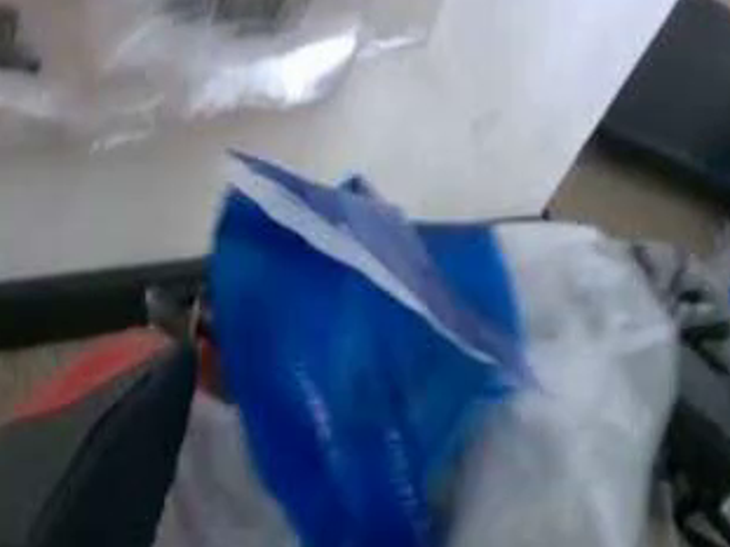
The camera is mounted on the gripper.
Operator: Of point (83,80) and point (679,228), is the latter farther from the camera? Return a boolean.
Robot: True
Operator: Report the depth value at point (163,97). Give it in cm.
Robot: Approximately 43.1 centimeters.
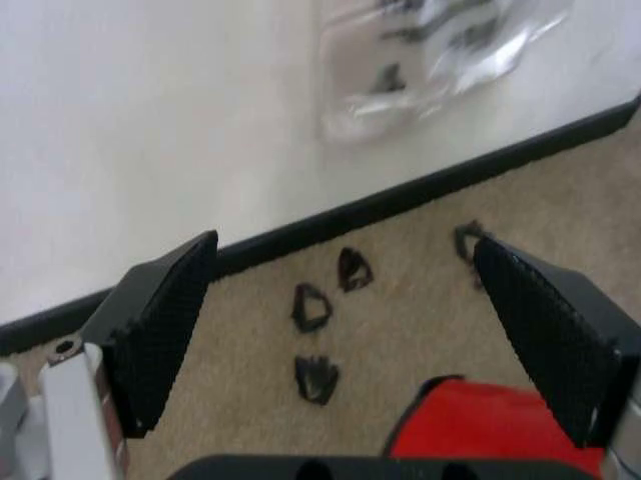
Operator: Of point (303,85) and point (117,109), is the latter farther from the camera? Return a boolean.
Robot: False
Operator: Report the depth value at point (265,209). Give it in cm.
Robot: Approximately 49.2 centimeters.
